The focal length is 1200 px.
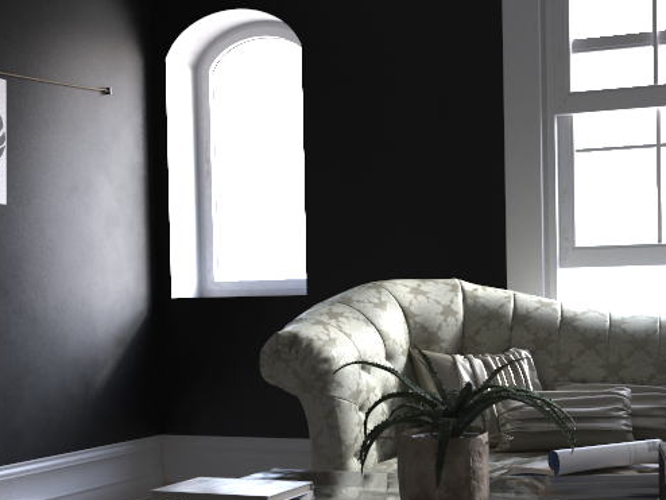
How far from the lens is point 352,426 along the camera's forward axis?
4396 mm

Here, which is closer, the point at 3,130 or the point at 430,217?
the point at 3,130

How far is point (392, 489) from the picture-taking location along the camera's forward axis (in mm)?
2969

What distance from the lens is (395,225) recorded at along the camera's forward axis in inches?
239

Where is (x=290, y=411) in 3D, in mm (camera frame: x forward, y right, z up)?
(6290, -224, -855)

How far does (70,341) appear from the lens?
5.96 metres

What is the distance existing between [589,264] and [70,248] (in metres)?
2.54

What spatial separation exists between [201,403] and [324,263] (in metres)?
1.06

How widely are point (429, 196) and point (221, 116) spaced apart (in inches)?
59.8

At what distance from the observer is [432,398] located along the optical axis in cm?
258

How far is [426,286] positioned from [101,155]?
6.74 ft

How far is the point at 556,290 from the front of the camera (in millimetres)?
5590

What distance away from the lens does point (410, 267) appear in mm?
6026

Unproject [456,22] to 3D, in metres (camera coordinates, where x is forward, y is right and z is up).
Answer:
(5.96, 0.61, 1.12)

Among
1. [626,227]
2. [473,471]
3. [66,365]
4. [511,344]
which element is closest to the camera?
[473,471]

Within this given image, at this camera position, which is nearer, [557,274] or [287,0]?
[557,274]

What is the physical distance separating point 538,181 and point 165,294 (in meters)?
2.22

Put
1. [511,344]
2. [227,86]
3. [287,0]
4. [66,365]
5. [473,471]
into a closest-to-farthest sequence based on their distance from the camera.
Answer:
[473,471]
[511,344]
[66,365]
[287,0]
[227,86]

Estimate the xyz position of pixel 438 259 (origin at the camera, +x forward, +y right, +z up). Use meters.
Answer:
(5.96, 0.53, -0.05)

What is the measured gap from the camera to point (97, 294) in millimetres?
6174

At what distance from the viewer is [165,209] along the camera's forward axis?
6656mm

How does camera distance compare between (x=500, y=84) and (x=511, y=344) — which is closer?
(x=511, y=344)

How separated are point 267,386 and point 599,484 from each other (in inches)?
153
